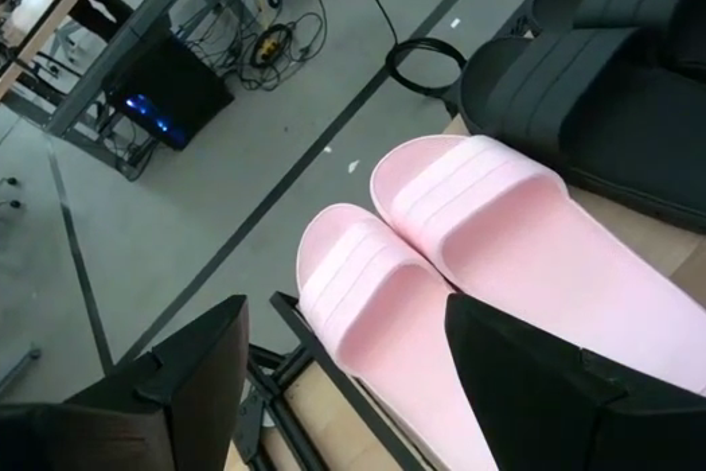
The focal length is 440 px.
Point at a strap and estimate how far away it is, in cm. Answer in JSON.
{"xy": [539, 89], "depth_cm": 29.1}
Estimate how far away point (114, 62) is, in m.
2.20
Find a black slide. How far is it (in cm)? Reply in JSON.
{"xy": [566, 94], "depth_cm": 27.6}
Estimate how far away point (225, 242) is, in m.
1.99
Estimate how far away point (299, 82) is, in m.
2.18
